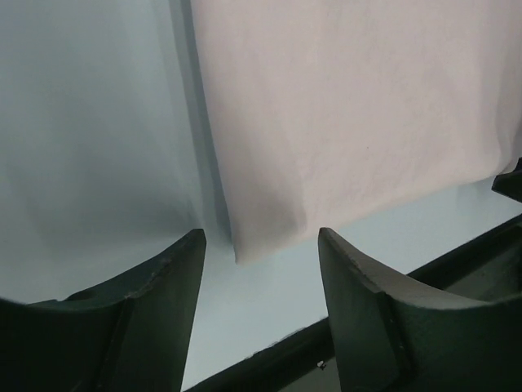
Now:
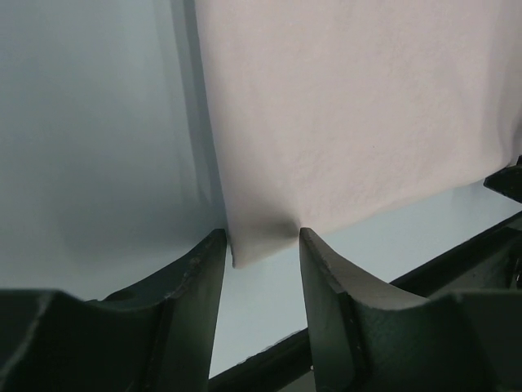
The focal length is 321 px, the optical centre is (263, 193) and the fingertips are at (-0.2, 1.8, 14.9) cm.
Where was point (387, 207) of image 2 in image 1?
[386, 207]
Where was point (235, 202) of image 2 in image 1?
[237, 200]
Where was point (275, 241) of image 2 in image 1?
[279, 238]
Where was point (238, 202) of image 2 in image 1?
[241, 202]
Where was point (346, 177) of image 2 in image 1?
[344, 178]
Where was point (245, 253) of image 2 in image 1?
[248, 250]
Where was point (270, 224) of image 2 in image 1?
[272, 223]
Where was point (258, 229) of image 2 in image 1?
[261, 226]
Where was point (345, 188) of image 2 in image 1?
[344, 188]
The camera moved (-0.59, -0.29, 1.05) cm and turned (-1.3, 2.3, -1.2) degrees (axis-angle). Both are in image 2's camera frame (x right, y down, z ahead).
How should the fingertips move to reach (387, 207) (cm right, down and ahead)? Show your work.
In image 1: (386, 207)
Lens distortion: small
Corrected for the turn = (386, 207) rotated by (1.3, -2.3, 1.2) degrees = (371, 202)
Shift in x = 371 - 387 = -16 px
Pixels from centre = 371 - 263 = 108 px
Depth = (focal length * move right - pixels from centre * move ahead) / shift = (321 * (-0.59) - 108 * 1.05) / (-16) = (-189.39 - 113.4) / (-16) = -302.79 / (-16) = 18.9 cm
Right of the camera = (x - centre x) * depth / focal length = (387 - 263) * 18.9 / 321 = 7.3 cm
Down from the camera = (y - centre y) * depth / focal length = (207 - 193) * 18.9 / 321 = 0.8 cm
Offset = (right, down, depth) - fingertips = (7.3, 0.8, 18.9) - (-0.2, 1.8, 14.9) = (7.5, -1.0, 4.0) cm
Would closing now pinch that exact spot? no
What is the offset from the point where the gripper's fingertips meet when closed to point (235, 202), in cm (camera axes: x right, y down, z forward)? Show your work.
In image 1: (237, 200)
Lens distortion: small
Corrected for the turn = (237, 200) rotated by (1.3, -2.3, 1.2) degrees = (224, 192)
Shift in x = 224 - 235 = -11 px
Pixels from centre = 224 - 263 = -39 px
Depth = (focal length * move right - pixels from centre * move ahead) / shift = (321 * (-0.59) - (-39) * 1.05) / (-11) = (-189.39 - (-40.95)) / (-11) = -148.44 / (-11) = 13.5 cm
Right of the camera = (x - centre x) * depth / focal length = (235 - 263) * 13.5 / 321 = -1.2 cm
Down from the camera = (y - centre y) * depth / focal length = (202 - 193) * 13.5 / 321 = 0.4 cm
Offset = (right, down, depth) - fingertips = (-1.2, 0.4, 13.5) - (-0.2, 1.8, 14.9) = (-1.0, -1.4, -1.4) cm
Would closing now pinch that exact spot? no
